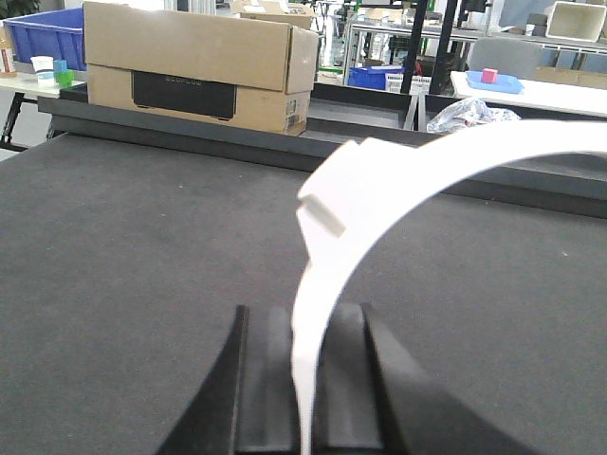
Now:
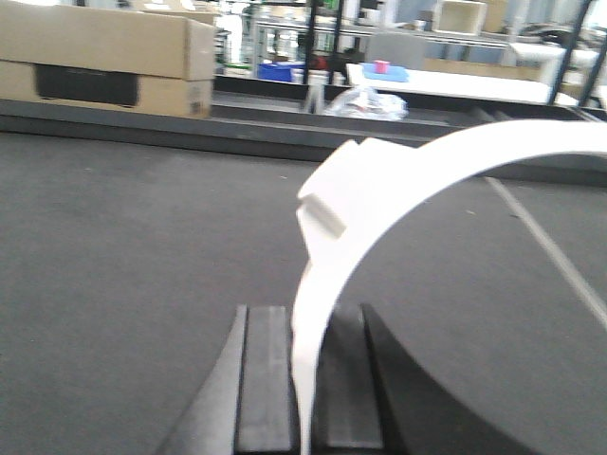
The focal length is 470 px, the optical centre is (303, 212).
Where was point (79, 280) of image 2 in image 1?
[162, 324]
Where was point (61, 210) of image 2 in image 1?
[149, 233]
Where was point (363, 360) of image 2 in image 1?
on the gripper
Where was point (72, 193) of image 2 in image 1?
[162, 213]
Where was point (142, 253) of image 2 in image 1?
[231, 294]
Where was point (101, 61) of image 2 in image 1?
[199, 70]
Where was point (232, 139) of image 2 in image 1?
hidden
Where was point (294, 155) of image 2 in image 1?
hidden
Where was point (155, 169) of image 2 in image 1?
[247, 188]
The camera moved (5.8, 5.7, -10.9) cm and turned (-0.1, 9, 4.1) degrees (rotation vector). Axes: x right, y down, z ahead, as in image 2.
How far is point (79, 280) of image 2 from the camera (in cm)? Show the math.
In image 1: (162, 324)
Lens distortion: small
With the camera's turn undone = (162, 324) rotated by (0.1, -9, -4.1) degrees = (86, 343)
Disparity in y = 343 - 280 = 63 px
Pixels from centre = 343 - 212 = 131 px
Depth = (focal length * move down - pixels from centre * move ahead) / disparity = (470 * 5.7 - 131 * (-10.9)) / 63 = (2679 - (-1427.9)) / 63 = 4106.9 / 63 = 65.2 cm
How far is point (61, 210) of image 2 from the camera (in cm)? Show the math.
In image 1: (149, 233)
Lens distortion: small
With the camera's turn undone = (149, 233) rotated by (0.1, -9, -4.1) degrees = (64, 248)
Disparity in y = 248 - 210 = 38 px
Pixels from centre = 248 - 212 = 36 px
Depth = (focal length * move down - pixels from centre * move ahead) / disparity = (470 * 5.7 - 36 * (-10.9)) / 38 = (2679 - (-392.4)) / 38 = 3071.4 / 38 = 80.8 cm
